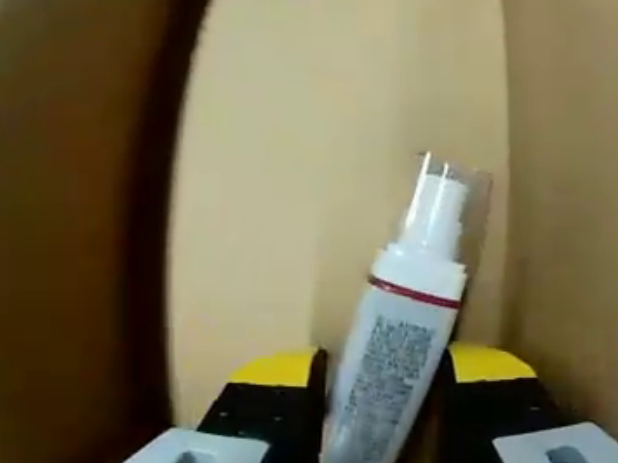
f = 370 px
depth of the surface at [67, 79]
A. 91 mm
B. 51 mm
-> A.
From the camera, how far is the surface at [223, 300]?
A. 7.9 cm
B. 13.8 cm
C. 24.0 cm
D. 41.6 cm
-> B.
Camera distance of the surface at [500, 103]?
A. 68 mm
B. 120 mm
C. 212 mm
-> B.
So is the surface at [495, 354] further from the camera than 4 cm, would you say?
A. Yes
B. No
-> A.
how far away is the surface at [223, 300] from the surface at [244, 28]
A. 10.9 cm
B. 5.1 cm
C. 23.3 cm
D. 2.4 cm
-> A.
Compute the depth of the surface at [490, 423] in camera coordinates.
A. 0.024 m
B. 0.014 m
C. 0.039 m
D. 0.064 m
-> D.
